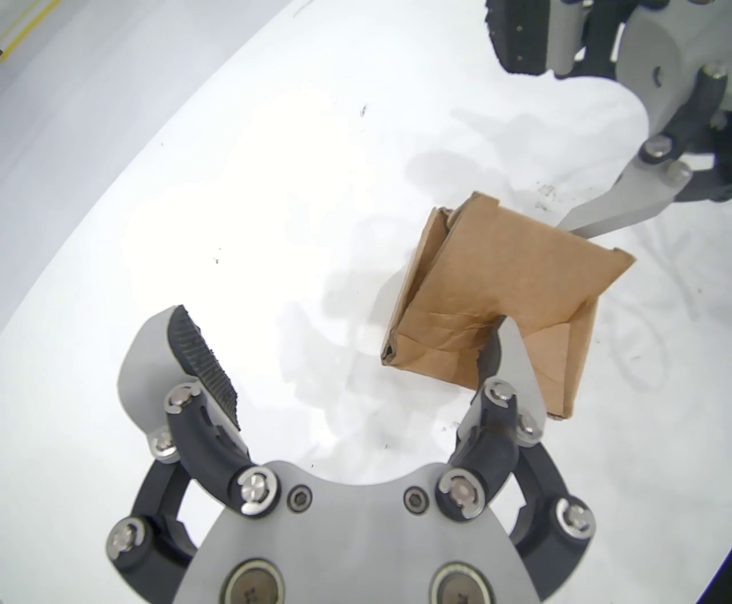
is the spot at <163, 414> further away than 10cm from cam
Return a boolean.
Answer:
false
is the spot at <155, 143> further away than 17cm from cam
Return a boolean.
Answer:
true
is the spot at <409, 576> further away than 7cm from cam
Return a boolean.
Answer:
false
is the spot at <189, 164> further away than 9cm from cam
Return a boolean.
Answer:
true
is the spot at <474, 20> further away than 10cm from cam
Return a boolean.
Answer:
true
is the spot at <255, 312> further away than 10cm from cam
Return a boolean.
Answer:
true
